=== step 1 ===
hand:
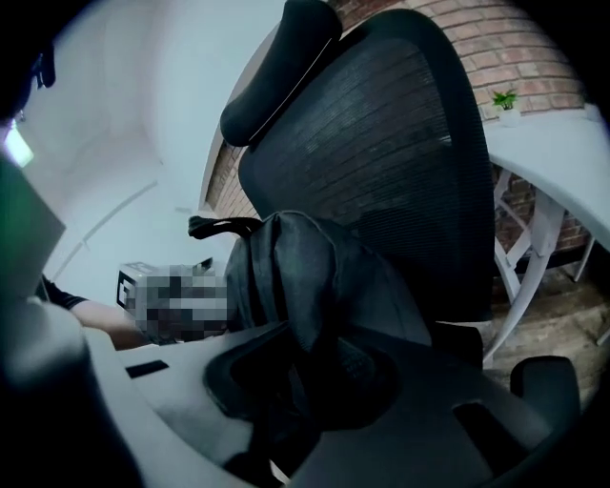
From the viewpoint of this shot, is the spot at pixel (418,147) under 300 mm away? Yes
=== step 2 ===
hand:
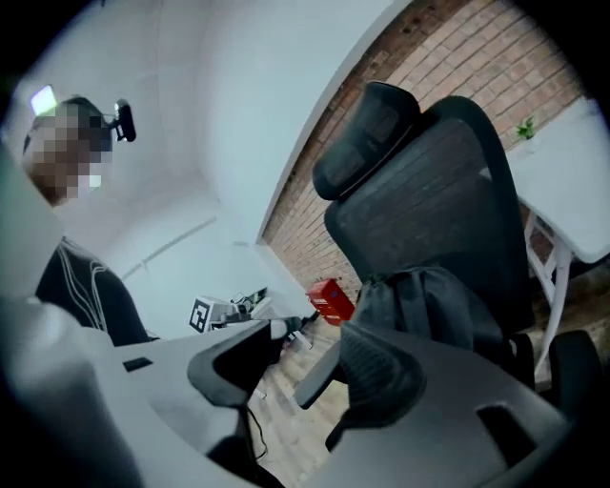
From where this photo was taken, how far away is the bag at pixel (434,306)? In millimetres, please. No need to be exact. Close to 145 mm.
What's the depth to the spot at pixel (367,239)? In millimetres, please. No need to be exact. It's about 411 mm away.
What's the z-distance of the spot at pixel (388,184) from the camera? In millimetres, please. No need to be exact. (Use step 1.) Close to 173 mm.
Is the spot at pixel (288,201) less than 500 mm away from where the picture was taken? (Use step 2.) No
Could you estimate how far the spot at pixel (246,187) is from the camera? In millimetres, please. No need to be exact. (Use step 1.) The depth is 387 mm.
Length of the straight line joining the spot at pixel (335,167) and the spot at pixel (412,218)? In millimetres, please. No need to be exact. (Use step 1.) It comes to 139 mm.
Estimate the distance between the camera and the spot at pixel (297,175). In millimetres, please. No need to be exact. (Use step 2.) About 980 mm.
